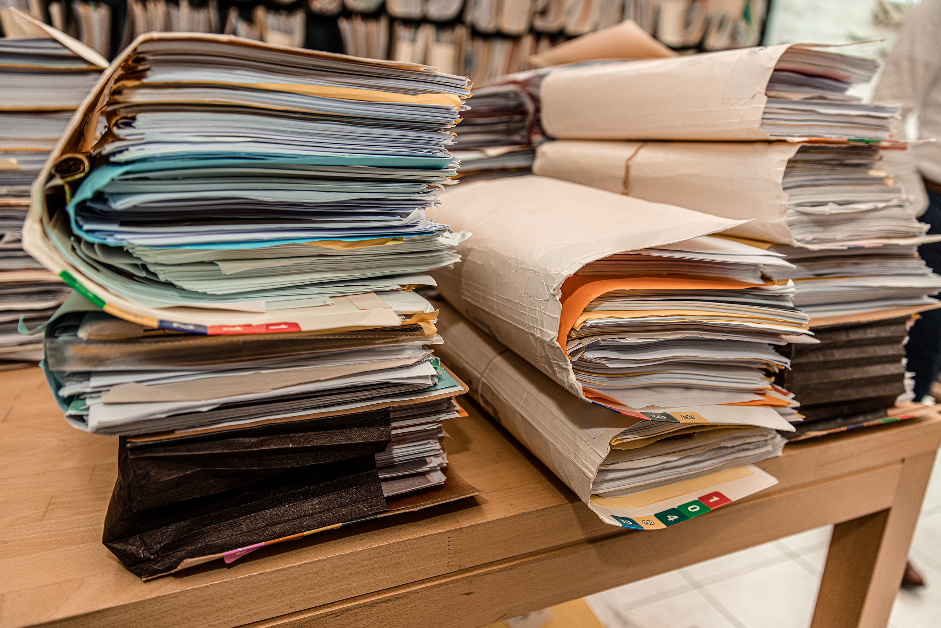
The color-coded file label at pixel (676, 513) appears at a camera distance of 48.4 centimeters.
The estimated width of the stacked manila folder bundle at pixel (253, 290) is 22.8 centimeters.
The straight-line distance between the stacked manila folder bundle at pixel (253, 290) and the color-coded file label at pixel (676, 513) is 31.7 centimeters.
